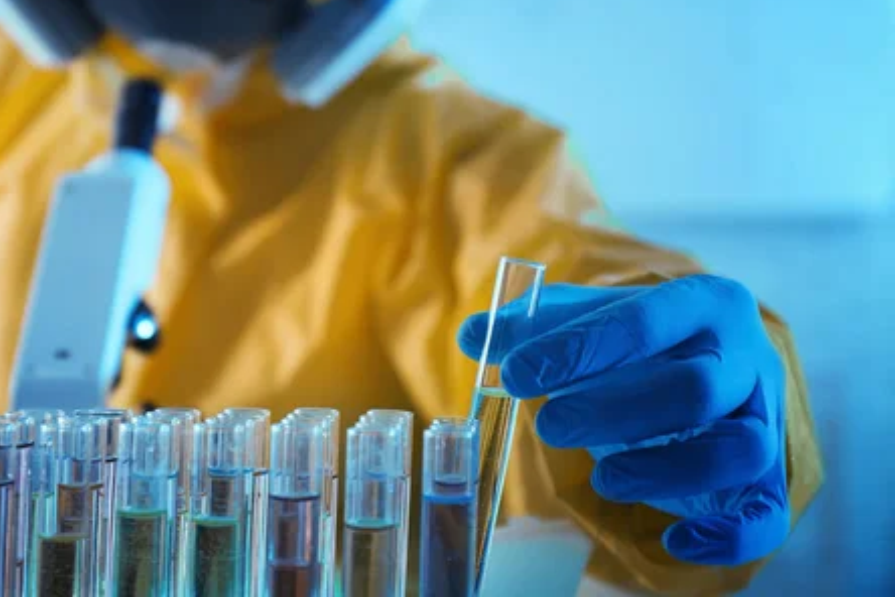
Question: Planning a pinch grasp on the blue rubber glove near (662, 402): how wide is it in centimeters? Roughly is fine.
Answer: About 13 cm

Question: In three-dimensional space, how far apart are the clear liquid sample near (492, 456) and the glass test tube near (498, 400) in centimeters? Roughly is fine.
Answer: About 2 cm

